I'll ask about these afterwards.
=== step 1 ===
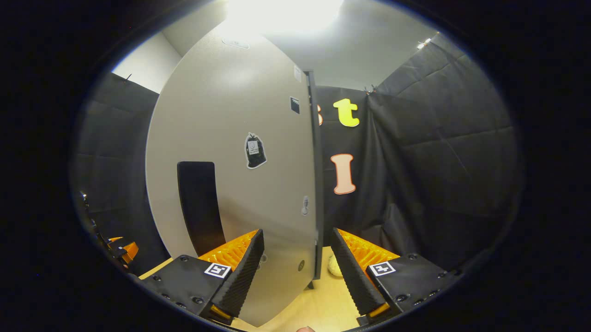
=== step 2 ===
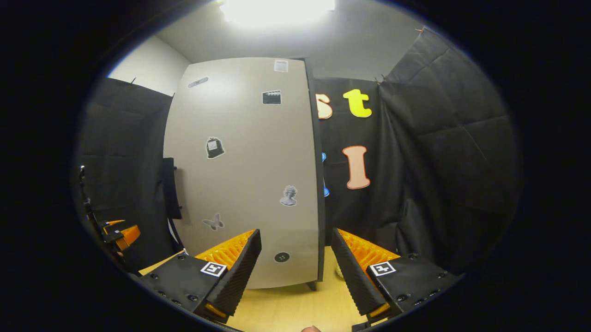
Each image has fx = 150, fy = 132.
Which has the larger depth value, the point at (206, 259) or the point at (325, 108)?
point at (325, 108)

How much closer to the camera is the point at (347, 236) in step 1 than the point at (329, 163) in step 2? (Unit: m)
0.706

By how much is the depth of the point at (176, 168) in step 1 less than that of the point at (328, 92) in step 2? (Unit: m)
0.752

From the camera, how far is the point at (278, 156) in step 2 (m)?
0.297

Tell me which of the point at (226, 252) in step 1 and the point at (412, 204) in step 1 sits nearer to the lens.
point at (226, 252) in step 1

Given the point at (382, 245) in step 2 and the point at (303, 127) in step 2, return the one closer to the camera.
point at (303, 127) in step 2

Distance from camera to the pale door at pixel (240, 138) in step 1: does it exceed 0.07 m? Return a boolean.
true

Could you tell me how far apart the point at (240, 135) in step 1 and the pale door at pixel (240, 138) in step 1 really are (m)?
0.004

